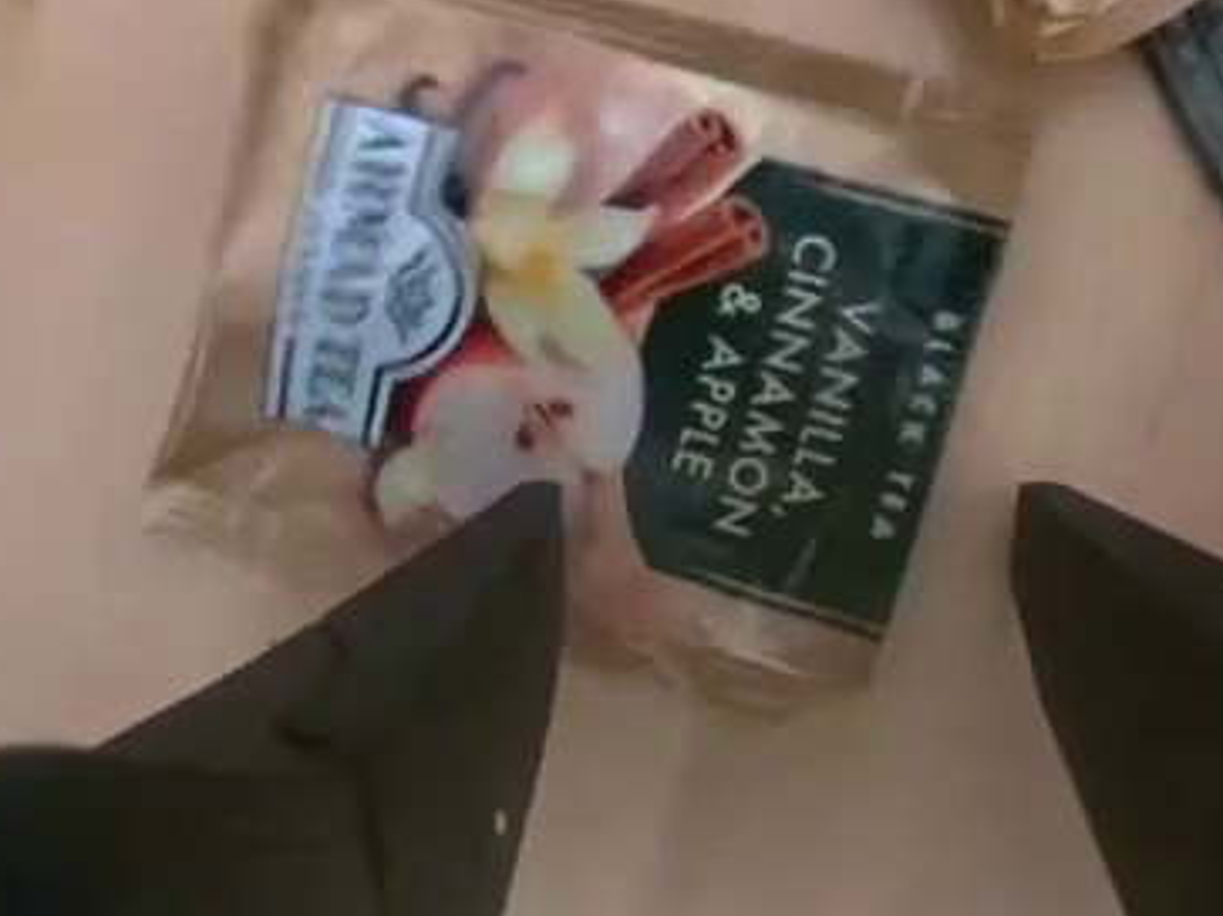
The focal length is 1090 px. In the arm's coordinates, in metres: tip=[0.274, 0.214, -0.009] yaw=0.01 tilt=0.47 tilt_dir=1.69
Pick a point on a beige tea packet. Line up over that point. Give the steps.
Beige tea packet: pixel (591, 355)
Going straight down, the gripper lands at: (804, 528)
Offset right in the image ≈ -0.021 m
Offset up in the image ≈ 0.017 m
Image right, in the arm's axes = (cos(yaw), sin(yaw)) = (cos(0.01), sin(0.01)) = (1.000, 0.010)
Image up, in the arm's axes = (-sin(yaw), cos(yaw)) = (-0.010, 1.000)
Move = offset right × image right + offset up × image up = -0.021 × (1.000, 0.010) + 0.017 × (-0.010, 1.000) = (-0.021, 0.017) m
New position = tip + move = (0.274, 0.214) + (-0.021, 0.017) = (0.253, 0.231) m
Distance to move = √((-0.021)² + 0.017²) = 0.027 m
Lined up to begin with (within 0.02 m)? 0.027 ≥ 0.02, so no
